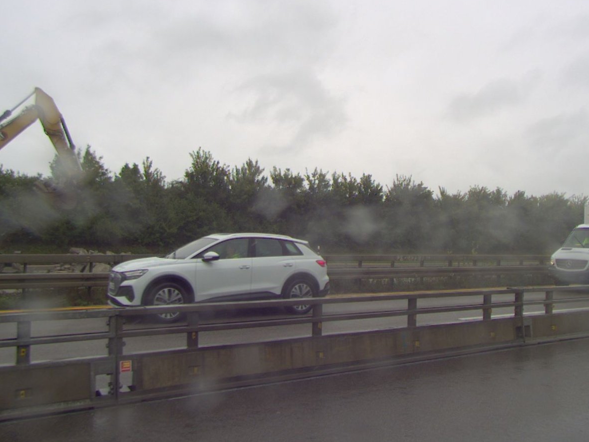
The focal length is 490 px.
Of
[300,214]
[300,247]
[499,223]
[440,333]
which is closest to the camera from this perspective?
[440,333]

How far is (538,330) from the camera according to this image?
7.87 meters

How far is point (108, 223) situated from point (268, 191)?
14388mm

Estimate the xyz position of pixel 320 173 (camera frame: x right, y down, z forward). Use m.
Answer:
(2.40, -4.29, 45.90)

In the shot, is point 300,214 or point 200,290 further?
point 300,214

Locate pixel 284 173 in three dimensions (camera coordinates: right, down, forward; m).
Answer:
(-0.92, -4.02, 43.10)

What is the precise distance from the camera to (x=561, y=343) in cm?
779

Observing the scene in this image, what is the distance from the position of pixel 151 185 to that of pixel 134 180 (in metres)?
2.13

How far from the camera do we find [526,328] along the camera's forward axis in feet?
25.3

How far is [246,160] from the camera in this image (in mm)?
43290

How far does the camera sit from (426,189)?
50418 mm

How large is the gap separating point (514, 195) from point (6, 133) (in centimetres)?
5454

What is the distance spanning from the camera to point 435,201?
51.7 metres

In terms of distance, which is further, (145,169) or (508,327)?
(145,169)

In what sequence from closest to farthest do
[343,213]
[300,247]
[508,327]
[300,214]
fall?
[508,327] → [300,247] → [300,214] → [343,213]

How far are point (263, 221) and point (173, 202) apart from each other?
7.89 m

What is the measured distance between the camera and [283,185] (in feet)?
141

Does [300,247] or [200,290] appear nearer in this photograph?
[200,290]

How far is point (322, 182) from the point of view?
46.5 metres

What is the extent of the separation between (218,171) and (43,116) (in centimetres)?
1837

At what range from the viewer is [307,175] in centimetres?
4704

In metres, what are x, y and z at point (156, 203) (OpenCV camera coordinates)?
(-10.59, -1.31, 37.99)

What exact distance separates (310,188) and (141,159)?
1534cm
